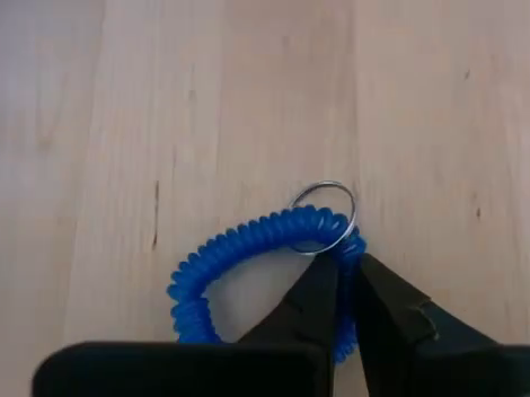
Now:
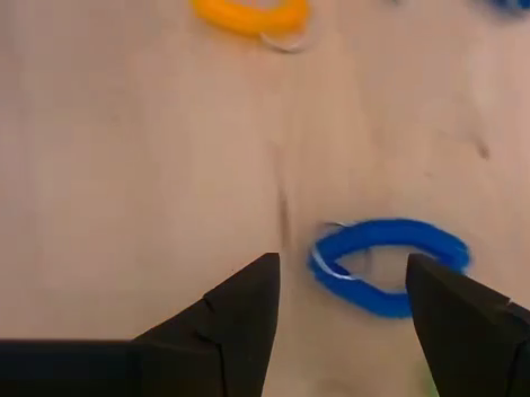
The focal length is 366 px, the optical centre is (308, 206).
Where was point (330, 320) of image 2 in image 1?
out of view
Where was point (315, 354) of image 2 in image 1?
out of view
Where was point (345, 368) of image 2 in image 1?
out of view
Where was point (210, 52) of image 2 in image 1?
out of view
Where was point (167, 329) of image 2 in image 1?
on the gripper
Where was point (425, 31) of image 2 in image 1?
out of view
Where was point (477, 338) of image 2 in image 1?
on the gripper
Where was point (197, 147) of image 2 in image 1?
out of view
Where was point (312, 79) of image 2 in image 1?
out of view
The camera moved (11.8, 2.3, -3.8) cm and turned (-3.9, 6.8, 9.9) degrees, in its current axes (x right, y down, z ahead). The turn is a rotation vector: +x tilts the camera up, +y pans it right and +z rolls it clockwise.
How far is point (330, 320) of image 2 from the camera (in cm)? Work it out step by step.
Match in image 1: out of view, so can't triangulate
Depth by eye ≈ 14.4 cm
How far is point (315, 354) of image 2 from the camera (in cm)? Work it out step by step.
Match in image 1: out of view, so can't triangulate
Depth by eye ≈ 14.3 cm
